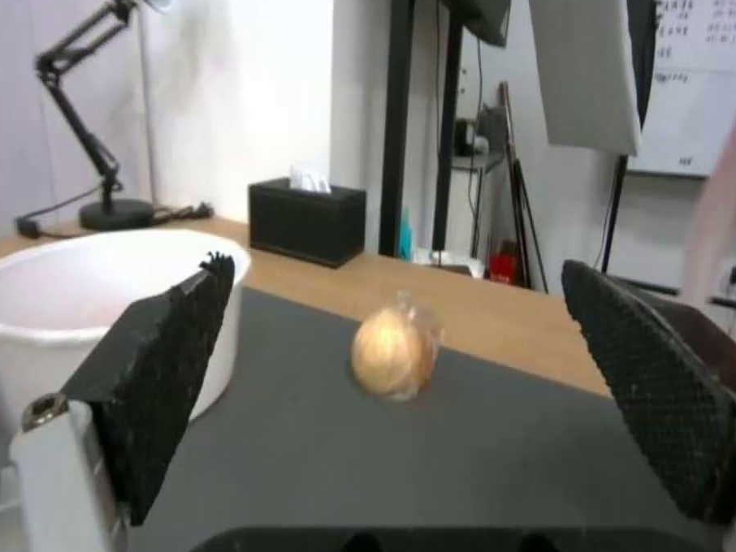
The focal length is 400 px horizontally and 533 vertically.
depth of pixel [49, 338] (cm): 27.1
estimated depth of pixel [154, 140] (cm): 102.5
pixel [526, 429] farther than pixel [607, 485] by (cm): 5.2
far object pixel [348, 90] vs pixel [196, 188]: pixel [196, 188]
